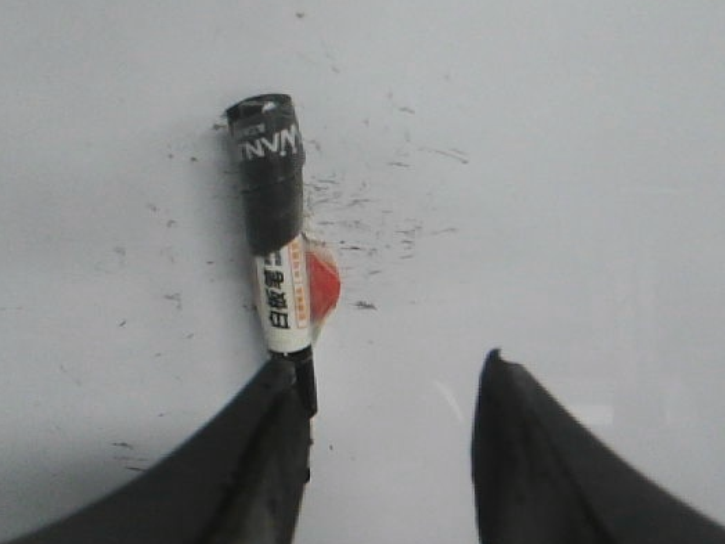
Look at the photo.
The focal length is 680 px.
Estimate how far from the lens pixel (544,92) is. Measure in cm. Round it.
22 cm
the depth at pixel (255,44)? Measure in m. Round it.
0.21 m
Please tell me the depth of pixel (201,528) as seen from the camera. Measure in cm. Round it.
7 cm
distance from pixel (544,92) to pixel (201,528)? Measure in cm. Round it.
18 cm
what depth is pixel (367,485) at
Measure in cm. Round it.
29 cm
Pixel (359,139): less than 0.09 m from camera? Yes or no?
no
